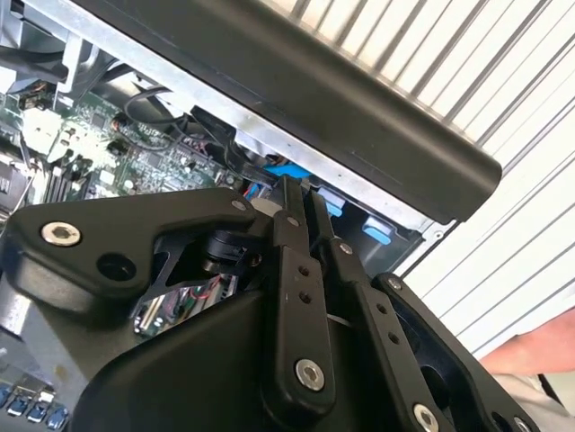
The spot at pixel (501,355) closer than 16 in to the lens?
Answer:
No.
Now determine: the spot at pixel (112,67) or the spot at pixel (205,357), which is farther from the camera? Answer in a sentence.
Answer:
Between the spot at pixel (112,67) and the spot at pixel (205,357), the more distant from the lens is the spot at pixel (112,67).
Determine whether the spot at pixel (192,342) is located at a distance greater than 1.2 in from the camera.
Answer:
Yes.
